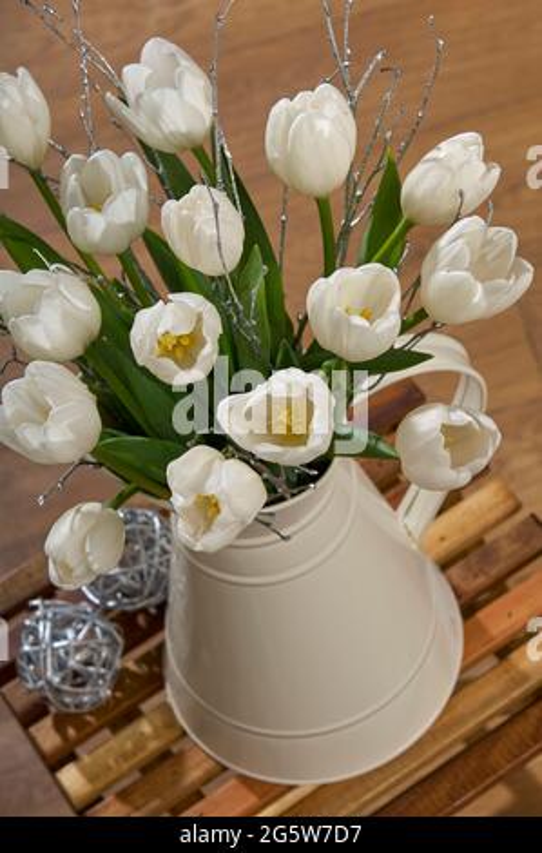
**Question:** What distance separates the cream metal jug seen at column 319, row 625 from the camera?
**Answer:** 1141 mm or so.

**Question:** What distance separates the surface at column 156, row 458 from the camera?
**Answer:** 1036 mm or so.

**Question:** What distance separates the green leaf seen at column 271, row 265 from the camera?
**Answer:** 1052 mm or so.

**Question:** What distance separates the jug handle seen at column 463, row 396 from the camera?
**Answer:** 1164 mm or so.

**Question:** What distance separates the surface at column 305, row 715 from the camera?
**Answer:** 1189 mm or so.

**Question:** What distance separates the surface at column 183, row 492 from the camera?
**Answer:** 971 mm or so.

